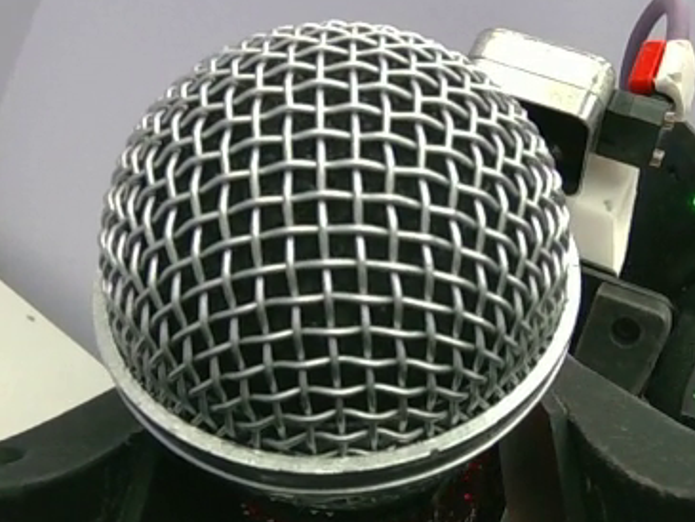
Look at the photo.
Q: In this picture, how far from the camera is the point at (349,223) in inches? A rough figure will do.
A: 3 inches
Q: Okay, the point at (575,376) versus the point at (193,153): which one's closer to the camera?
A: the point at (193,153)
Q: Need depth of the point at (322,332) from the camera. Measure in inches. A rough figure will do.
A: 3 inches
